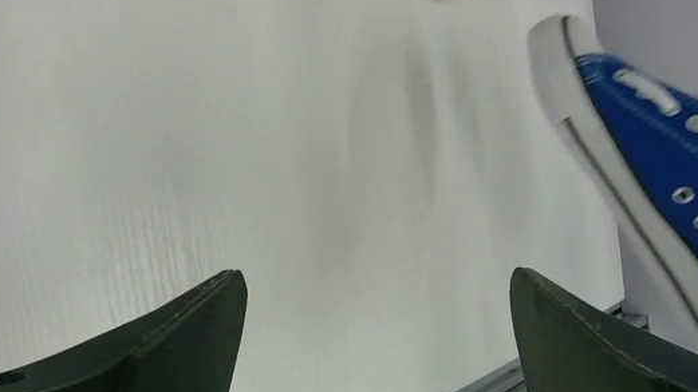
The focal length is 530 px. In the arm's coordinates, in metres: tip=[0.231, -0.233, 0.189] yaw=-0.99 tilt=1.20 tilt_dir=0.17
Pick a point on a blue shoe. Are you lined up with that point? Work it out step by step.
Blue shoe: at (691, 175)
Where the gripper would land if lowered vertically: (144, 289)
Gap right in the image ≈ 0.202 m
Gap up in the image ≈ 0.059 m
Image right, in the arm's axes = (cos(yaw), sin(yaw)) = (cos(-0.99), sin(-0.99)) = (0.549, -0.836)
Image up, in the arm's axes = (-sin(yaw), cos(yaw)) = (0.836, 0.549)
Move = gap right × image right + gap up × image up = 0.202 × (0.549, -0.836) + 0.059 × (0.836, 0.549) = (0.160, -0.136) m
New position = tip + move = (0.231, -0.233) + (0.160, -0.136) = (0.391, -0.369) m
Distance to move = √(0.160² + (-0.136)²) = 0.210 m
Lined up (within 0.02 m)? 0.210 ≥ 0.02, so no
